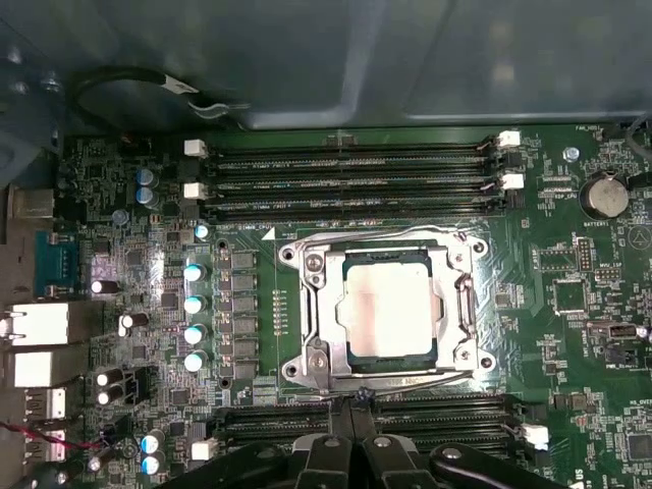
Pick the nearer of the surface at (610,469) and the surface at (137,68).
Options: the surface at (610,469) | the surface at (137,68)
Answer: the surface at (137,68)
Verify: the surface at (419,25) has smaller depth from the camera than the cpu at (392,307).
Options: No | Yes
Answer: Yes
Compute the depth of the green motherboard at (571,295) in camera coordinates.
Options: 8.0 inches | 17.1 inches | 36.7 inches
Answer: 8.0 inches
